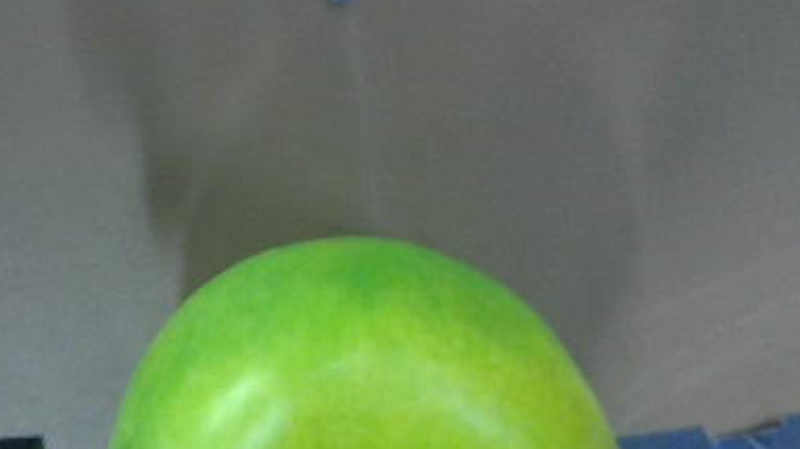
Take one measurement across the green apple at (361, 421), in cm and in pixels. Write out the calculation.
Actual size ≈ 7.9 cm
Edge pixels: (118, 421), (606, 421)
Size in the image = 606 - 118 = 488 px
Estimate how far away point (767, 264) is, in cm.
18.6
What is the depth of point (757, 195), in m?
0.184
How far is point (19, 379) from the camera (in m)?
0.192
